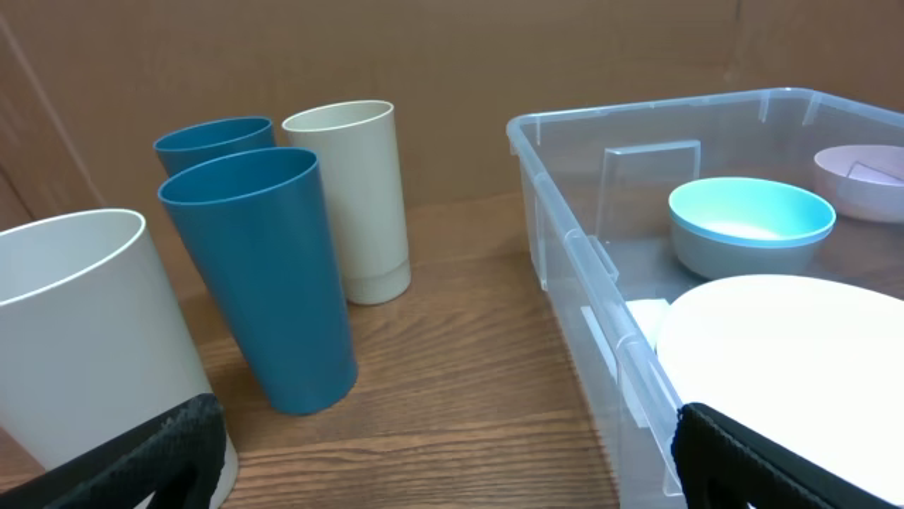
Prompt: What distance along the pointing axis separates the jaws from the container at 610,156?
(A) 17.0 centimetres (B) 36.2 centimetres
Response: B

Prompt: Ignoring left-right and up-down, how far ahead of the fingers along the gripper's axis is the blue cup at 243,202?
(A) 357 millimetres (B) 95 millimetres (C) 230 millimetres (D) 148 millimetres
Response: D

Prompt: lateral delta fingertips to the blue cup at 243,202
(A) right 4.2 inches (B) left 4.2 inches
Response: B

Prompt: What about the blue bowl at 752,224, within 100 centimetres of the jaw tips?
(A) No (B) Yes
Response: B

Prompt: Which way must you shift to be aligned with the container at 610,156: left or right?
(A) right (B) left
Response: A

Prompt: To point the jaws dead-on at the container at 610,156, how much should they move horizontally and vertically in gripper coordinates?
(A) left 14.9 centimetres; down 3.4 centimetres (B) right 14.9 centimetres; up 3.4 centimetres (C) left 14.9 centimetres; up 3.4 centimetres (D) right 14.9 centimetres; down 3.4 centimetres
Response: D

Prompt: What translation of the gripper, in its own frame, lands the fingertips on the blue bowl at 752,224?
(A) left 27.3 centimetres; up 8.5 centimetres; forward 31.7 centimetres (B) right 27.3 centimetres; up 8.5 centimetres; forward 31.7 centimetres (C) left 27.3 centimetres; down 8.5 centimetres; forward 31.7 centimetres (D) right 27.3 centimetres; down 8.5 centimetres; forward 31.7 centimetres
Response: D

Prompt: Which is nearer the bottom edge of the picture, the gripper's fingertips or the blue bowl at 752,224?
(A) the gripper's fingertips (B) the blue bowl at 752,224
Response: A

